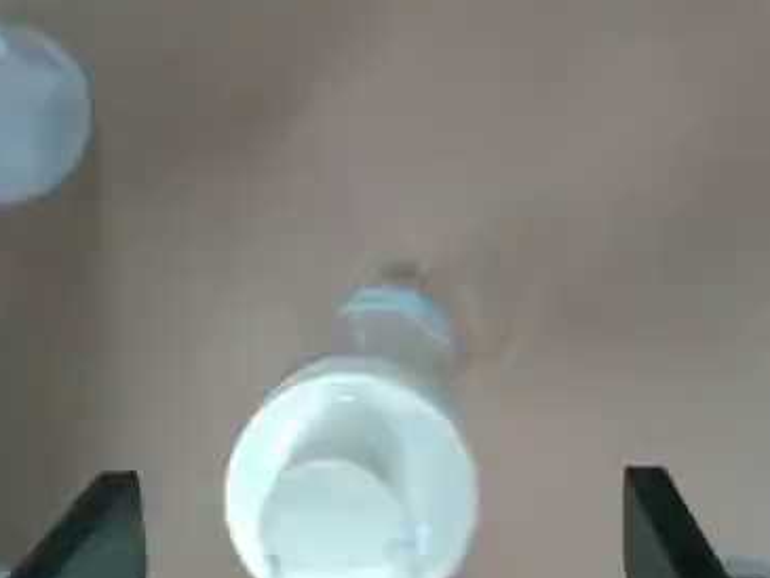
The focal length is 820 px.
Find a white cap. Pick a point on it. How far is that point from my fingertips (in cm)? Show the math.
Where the fingertips would meet: pixel (390, 473), depth ≈ 15.6 cm
White cap: pixel (351, 473), depth ≈ 20.4 cm
Forward = object depth - fingertip depth = 20.4 - 15.6 = 4.8 cm
Right of the fingertips ≈ -1.2 cm
Down from the fingertips ≈ 1.7 cm
Distance = √(forward² + right² + down²) = √(4.8² + (-1.2)² + 1.7²) = 5.2 cm
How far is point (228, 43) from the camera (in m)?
0.412
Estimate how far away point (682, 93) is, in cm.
41.5
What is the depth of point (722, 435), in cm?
41.7
